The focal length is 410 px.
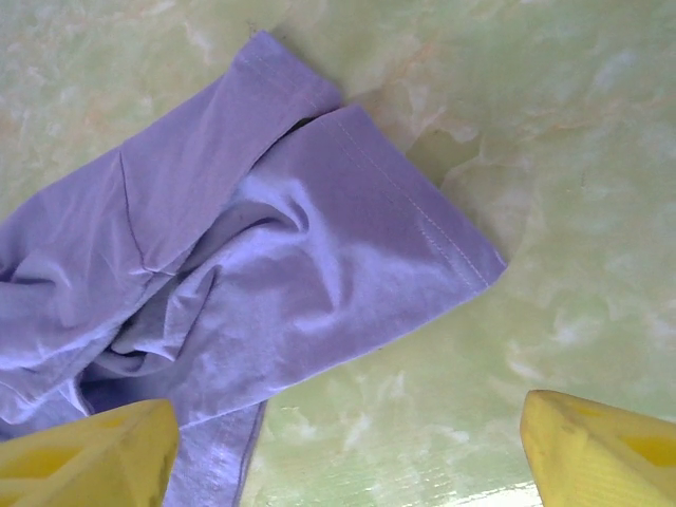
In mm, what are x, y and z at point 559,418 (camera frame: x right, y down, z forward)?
(42, 32, 78)

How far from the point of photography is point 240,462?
235mm

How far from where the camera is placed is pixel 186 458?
0.25 metres

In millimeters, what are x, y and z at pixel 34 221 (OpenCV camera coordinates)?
(-213, -23, 282)

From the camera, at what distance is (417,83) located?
0.22 m

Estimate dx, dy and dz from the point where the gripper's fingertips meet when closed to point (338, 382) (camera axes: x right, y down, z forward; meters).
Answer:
(-0.003, 0.033, 0.129)

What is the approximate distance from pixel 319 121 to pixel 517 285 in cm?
13.1

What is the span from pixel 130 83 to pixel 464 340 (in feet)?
0.92

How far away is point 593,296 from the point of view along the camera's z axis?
0.613 ft

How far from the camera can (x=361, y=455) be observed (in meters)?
0.21

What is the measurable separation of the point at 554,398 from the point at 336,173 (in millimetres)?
156

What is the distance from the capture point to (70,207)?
0.28 m

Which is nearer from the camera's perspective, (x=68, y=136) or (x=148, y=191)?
(x=148, y=191)

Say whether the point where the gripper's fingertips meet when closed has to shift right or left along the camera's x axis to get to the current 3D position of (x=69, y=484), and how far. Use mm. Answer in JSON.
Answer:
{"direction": "left", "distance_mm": 42}

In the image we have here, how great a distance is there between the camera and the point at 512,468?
191mm

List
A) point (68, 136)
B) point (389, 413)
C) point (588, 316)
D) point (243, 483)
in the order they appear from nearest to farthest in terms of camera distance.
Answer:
point (588, 316) → point (389, 413) → point (243, 483) → point (68, 136)

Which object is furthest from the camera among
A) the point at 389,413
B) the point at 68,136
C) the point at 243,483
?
the point at 68,136

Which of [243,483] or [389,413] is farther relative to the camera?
[243,483]

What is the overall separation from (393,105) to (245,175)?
90 millimetres

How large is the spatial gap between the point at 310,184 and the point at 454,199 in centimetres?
7.5

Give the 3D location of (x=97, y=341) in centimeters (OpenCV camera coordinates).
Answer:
(-13.9, 5.0, 23.3)

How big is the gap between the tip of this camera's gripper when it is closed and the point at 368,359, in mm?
127

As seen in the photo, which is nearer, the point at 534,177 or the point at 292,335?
the point at 534,177

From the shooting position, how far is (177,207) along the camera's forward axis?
239mm

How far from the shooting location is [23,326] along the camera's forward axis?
24.2 cm

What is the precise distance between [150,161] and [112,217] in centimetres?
4.2

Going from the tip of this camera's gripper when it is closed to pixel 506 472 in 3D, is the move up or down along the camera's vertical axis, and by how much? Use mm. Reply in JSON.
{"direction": "down", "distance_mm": 66}
